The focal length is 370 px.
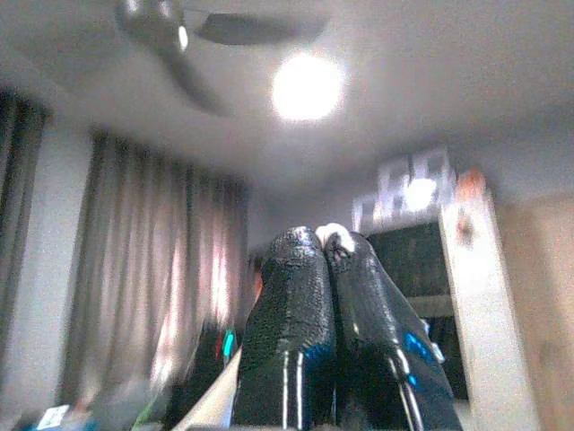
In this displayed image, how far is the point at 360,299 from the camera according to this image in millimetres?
66

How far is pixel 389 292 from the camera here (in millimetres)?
69

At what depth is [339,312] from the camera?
0.218ft

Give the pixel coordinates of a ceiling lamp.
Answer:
(308, 87)

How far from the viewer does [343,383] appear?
6.1 centimetres

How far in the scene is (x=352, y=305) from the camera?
6.6 centimetres

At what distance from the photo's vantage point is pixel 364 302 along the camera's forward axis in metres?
0.066
